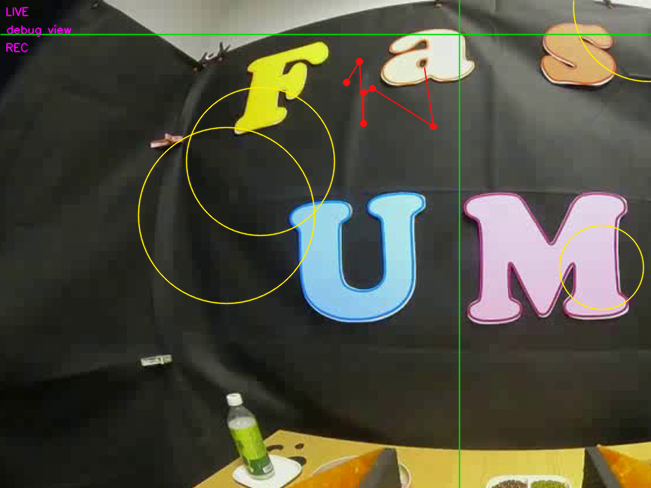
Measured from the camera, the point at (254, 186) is one hundred six centimetres away.
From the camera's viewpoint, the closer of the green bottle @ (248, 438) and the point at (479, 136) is the green bottle @ (248, 438).
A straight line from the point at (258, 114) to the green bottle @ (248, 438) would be ninety-seven centimetres long.
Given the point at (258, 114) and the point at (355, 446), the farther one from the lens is the point at (258, 114).
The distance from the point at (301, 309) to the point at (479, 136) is sixty-three centimetres.
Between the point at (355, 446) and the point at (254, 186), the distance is eighty centimetres.
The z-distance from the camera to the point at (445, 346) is seventy-seven centimetres.
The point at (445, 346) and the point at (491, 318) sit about thirteen centimetres from each other.
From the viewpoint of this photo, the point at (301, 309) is ninety-five centimetres away.
